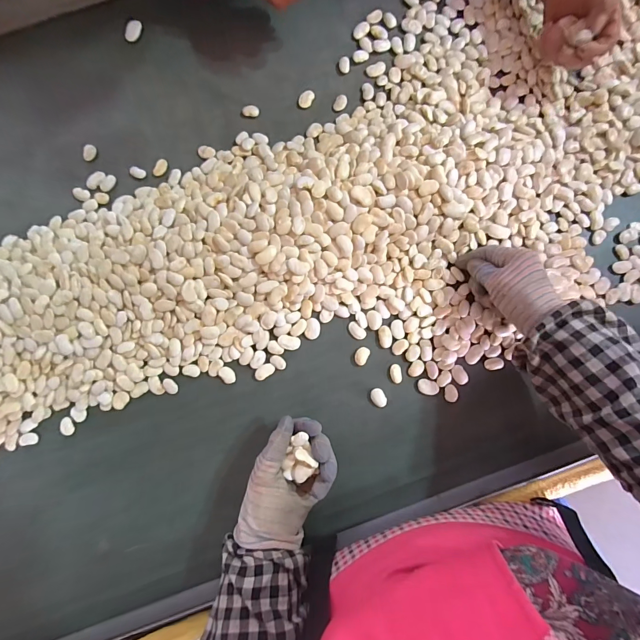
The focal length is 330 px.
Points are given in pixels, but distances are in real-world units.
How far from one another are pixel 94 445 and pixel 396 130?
57.4 cm

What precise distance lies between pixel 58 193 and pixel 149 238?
16.0cm

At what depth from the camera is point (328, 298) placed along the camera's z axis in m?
0.43

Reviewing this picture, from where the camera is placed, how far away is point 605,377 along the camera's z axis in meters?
0.30

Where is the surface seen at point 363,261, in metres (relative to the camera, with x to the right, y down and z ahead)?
(0.057, -0.077, 0.433)

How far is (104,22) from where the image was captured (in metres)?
0.47

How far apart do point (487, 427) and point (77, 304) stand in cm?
54.1

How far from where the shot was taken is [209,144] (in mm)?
457

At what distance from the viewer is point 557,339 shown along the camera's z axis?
32.8cm

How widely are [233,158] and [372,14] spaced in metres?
0.29

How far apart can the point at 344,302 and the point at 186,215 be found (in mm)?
232

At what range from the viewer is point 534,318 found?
0.35m

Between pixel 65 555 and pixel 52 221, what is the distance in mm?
433

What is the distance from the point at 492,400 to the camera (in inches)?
17.01

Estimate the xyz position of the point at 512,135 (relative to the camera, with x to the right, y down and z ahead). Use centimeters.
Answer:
(26.6, -25.5, 45.8)

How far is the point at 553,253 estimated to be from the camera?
1.464 feet

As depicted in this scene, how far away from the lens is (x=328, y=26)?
47.7 centimetres

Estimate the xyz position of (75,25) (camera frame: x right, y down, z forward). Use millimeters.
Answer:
(-344, -414, 467)

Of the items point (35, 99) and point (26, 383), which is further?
point (35, 99)

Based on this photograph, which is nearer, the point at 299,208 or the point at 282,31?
the point at 299,208
